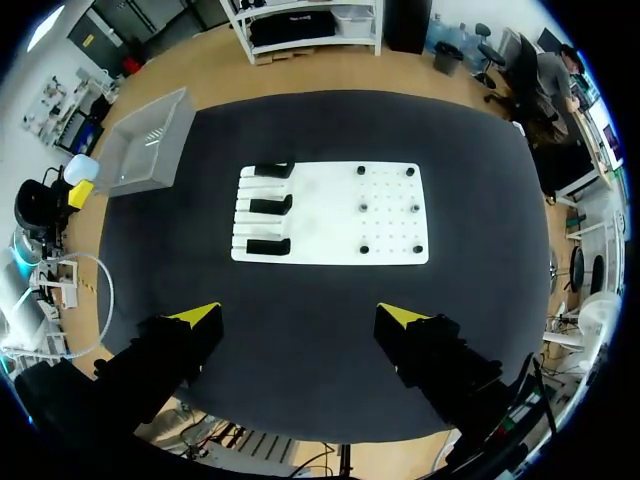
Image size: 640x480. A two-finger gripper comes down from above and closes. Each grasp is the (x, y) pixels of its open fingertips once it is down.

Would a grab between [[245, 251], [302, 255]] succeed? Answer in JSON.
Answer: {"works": true}

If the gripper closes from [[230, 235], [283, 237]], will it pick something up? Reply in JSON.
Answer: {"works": false, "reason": "finger_hits_object"}

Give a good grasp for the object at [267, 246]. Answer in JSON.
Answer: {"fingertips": [[272, 263], [273, 235]]}

